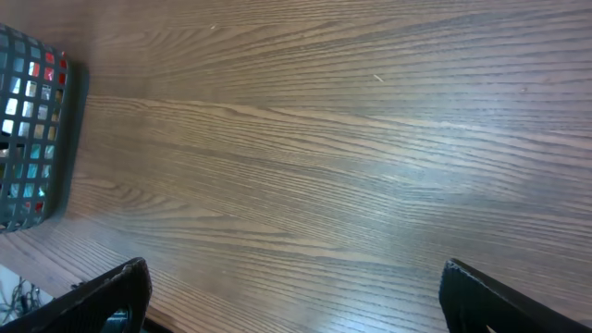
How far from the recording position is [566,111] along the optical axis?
11.18 inches

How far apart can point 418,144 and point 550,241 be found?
0.499 ft

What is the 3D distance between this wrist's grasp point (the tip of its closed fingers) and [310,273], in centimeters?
30.8

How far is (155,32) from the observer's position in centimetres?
53.9

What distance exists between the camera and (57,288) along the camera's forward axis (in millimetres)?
614

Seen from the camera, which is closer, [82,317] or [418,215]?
[82,317]

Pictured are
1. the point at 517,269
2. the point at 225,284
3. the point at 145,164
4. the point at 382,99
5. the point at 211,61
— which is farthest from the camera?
the point at 145,164

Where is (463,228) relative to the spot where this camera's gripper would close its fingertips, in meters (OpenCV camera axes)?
(0.180, 0.032, 0.219)

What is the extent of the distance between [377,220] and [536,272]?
0.510 ft

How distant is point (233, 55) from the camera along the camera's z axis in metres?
0.46

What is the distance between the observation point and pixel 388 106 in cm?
35.6

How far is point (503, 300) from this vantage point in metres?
0.07

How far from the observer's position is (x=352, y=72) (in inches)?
14.84

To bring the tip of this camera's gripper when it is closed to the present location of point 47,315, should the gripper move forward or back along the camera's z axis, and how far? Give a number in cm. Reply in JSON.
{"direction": "back", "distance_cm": 3.5}

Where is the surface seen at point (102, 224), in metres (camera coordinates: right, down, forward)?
(-0.365, 0.113, 0.568)

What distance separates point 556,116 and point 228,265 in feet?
1.40

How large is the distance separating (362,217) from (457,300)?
27.9 centimetres

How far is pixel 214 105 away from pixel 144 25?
0.24 m

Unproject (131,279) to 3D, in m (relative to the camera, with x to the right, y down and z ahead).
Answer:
(-0.046, 0.033, 0.085)

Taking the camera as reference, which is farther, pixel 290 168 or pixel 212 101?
pixel 212 101

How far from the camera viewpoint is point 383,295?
0.34 meters

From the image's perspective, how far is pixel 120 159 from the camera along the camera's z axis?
0.56m

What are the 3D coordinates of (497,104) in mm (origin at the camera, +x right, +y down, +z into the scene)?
(212, -63, 309)

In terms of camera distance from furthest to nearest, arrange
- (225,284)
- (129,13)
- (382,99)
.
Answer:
(129,13), (225,284), (382,99)

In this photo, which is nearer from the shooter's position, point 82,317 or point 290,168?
point 82,317

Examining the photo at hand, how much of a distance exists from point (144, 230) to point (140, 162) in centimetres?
12.1

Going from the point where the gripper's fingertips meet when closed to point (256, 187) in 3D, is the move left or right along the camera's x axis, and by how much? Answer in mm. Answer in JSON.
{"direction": "left", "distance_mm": 52}
